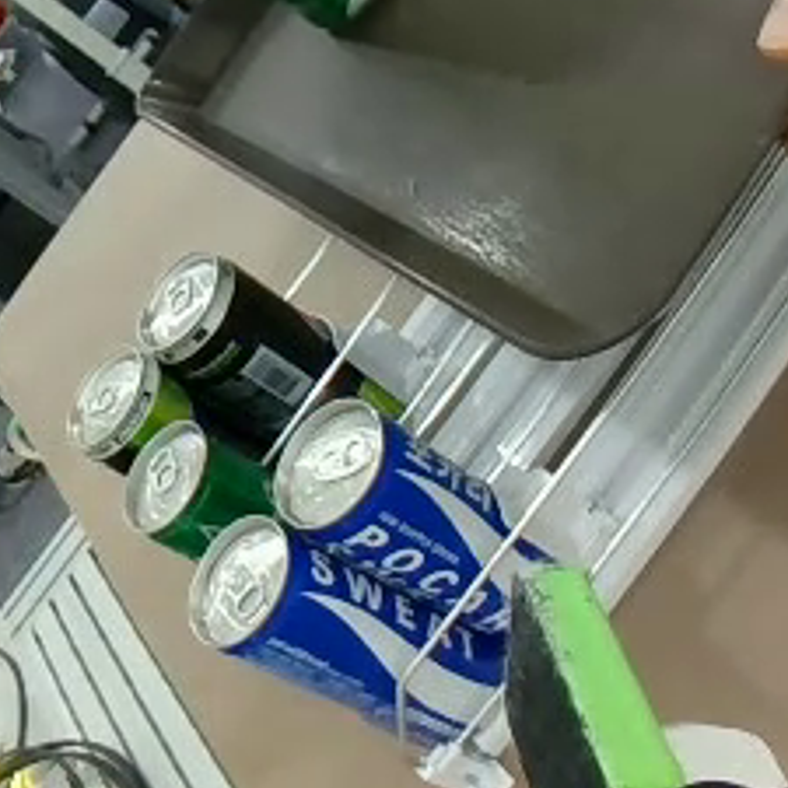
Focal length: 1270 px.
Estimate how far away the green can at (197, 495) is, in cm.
51.5
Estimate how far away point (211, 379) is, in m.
0.576
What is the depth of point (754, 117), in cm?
38.2
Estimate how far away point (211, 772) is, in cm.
82.1
